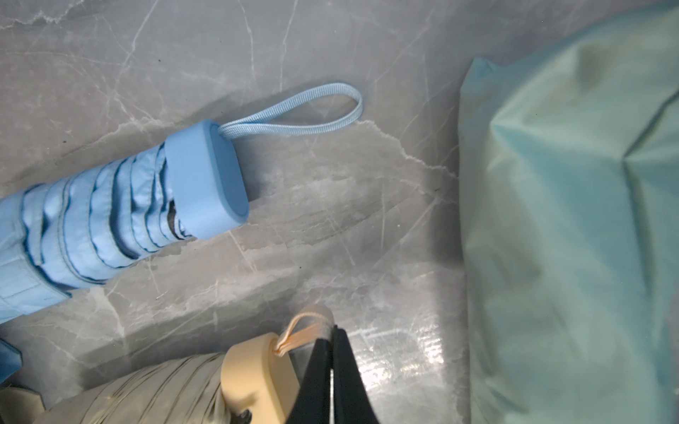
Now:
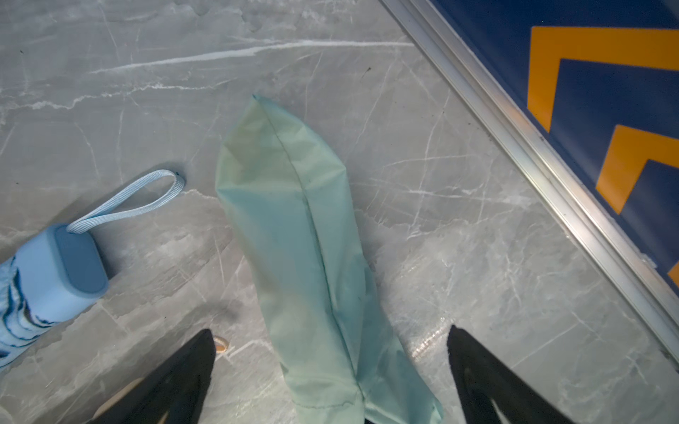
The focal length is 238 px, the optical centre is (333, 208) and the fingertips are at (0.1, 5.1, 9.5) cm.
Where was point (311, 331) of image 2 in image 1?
[616, 380]
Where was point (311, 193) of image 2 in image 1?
[643, 168]
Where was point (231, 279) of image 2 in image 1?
[392, 248]
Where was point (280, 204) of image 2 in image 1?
[585, 172]
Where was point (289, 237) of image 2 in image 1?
[600, 228]
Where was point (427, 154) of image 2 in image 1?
out of view
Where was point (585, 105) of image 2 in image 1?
out of view
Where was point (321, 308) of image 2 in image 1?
[643, 348]
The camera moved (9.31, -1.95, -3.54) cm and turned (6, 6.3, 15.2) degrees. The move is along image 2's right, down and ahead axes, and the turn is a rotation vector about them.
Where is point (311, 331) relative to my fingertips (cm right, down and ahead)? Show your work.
Match in image 1: (616, 380)
Lens distortion: small
With the camera's turn undone = (616, 380) rotated by (-6, -6.3, -15.2) degrees = (609, 321)
Parallax in x = 609 − 311 = 298 px
Pixels from centre = 609 − 333 = 276 px
Depth = (focal length × move right − pixels from centre × move ahead) / parallax = (238 × 9.31 − 276 × (-3.54)) / 298 = (2215.78 − (-977.04)) / 298 = 3192.82 / 298 = 10.7 cm
Right of the camera ≈ -0.9 cm
Down from the camera ≈ 5.2 cm
From the fingertips = (right, down, depth) − fingertips = (-0.9, 5.2, 10.7) − (0.1, 5.1, 9.5) = (-1.0, 0.1, 1.2) cm
Would closing now pinch that exact spot? maybe
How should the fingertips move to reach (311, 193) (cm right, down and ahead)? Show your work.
Match in image 1: (643, 168)
Lens distortion: small
With the camera's turn undone = (643, 168) rotated by (-6, -6.3, -15.2) degrees = (560, 131)
Parallax in x = 560 − 311 = 249 px
Pixels from centre = 560 − 333 = 227 px
Depth = (focal length × move right − pixels from centre × move ahead) / parallax = (238 × 9.31 − 227 × (-3.54)) / 249 = (2215.78 − (-803.58)) / 249 = 3019.36 / 249 = 12.1 cm
Right of the camera = (x − centre x) × depth / focal length = (311 − 333) × 12.1 / 238 = -1.1 cm
Down from the camera = (y − centre y) × depth / focal length = (193 − 208) × 12.1 / 238 = -0.8 cm
From the fingertips = (right, down, depth) − fingertips = (-1.1, -0.8, 12.1) − (0.1, 5.1, 9.5) = (-1.2, -5.9, 2.6) cm
Would closing now pinch that exact spot? no
